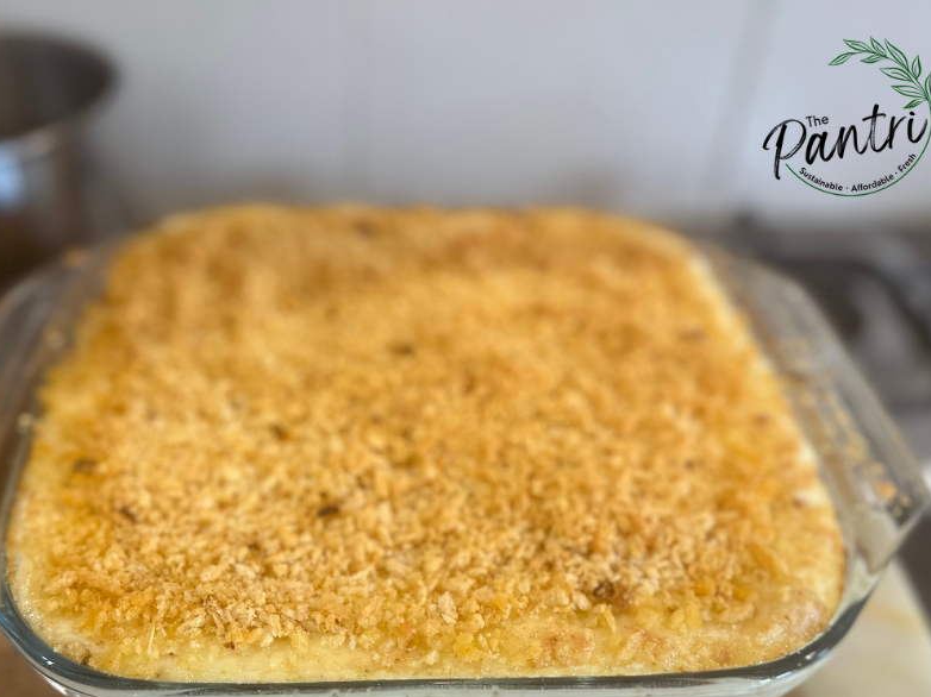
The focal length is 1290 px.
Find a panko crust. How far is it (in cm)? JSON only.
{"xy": [418, 456], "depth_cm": 37.7}
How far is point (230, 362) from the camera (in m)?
0.41
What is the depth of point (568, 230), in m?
0.47
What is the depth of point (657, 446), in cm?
38.0
